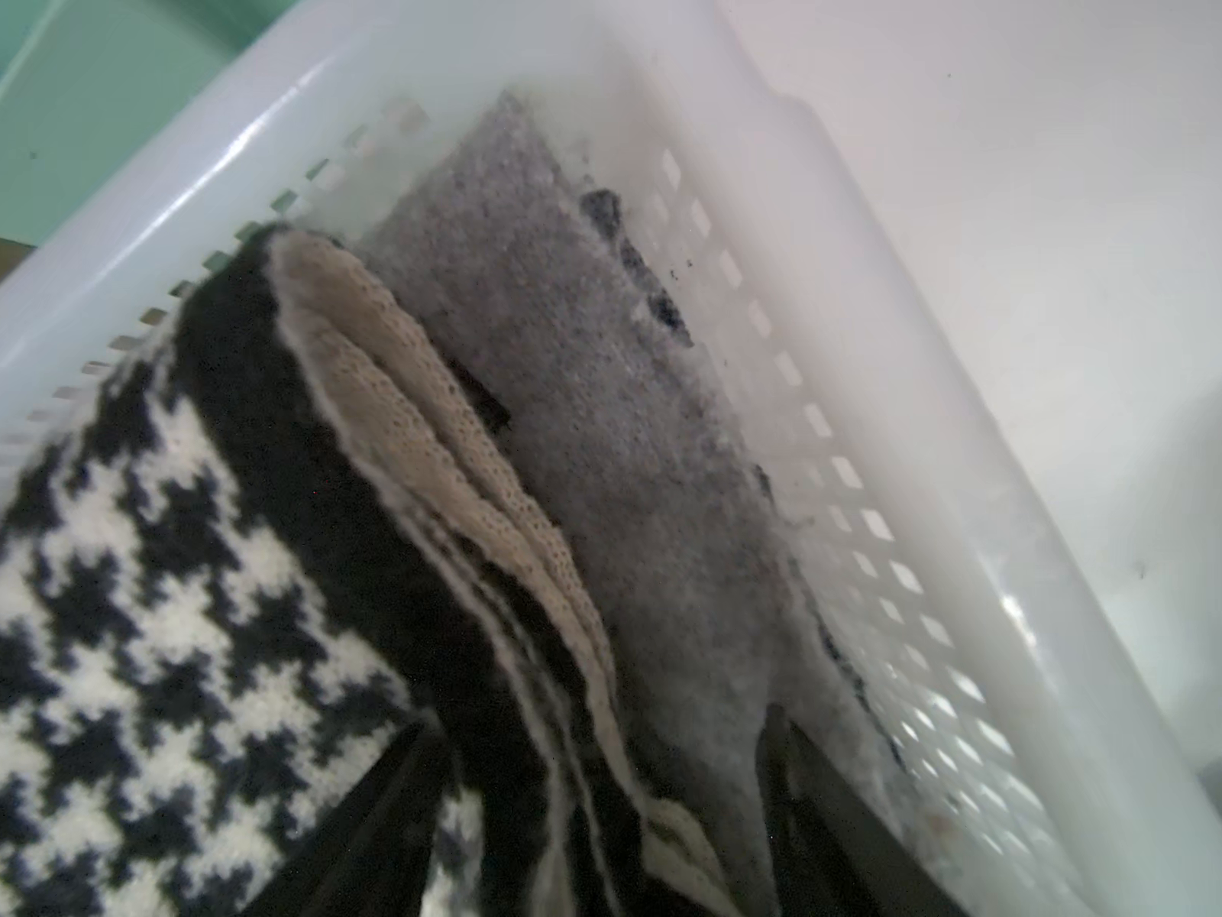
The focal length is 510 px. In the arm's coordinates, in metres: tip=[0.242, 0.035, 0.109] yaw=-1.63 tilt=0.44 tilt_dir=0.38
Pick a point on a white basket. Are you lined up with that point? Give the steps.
White basket: at (1015, 708)
Spot straight below the gripper: (598, 747)
Offset right in the image ≈ 0.065 m
Offset up in the image ≈ 0.016 m
Image right, in the arm's axes = (cos(yaw), sin(yaw)) = (cos(-1.63), sin(-1.63)) = (-0.059, -0.998)
Image up, in the arm's axes = (-sin(yaw), cos(yaw)) = (0.998, -0.059)
Move = offset right × image right + offset up × image up = 0.065 × (-0.059, -0.998) + 0.016 × (0.998, -0.059) = (0.012, -0.066) m
New position = tip + move = (0.242, 0.035) + (0.012, -0.066) = (0.254, -0.031) m
Distance to move = √(0.012² + (-0.066)²) = 0.067 m
Lined up (within 0.02 m)? 0.067 ≥ 0.02, so no
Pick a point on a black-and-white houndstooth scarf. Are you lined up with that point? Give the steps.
Black-and-white houndstooth scarf: at (164, 651)
Spot straight below the gripper: (598, 747)
Offset right in the image ≈ -0.087 m
Offset up in the image ≈ 0.013 m
Image right, in the arm's axes = (cos(yaw), sin(yaw)) = (cos(-1.63), sin(-1.63)) = (-0.059, -0.998)
Image up, in the arm's axes = (-sin(yaw), cos(yaw)) = (0.998, -0.059)
Move = offset right × image right + offset up × image up = -0.087 × (-0.059, -0.998) + 0.013 × (0.998, -0.059) = (0.018, 0.086) m
New position = tip + move = (0.242, 0.035) + (0.018, 0.086) = (0.260, 0.121) m
Distance to move = √(0.018² + 0.086²) = 0.088 m
Lined up (within 0.02 m)? 0.088 ≥ 0.02, so no
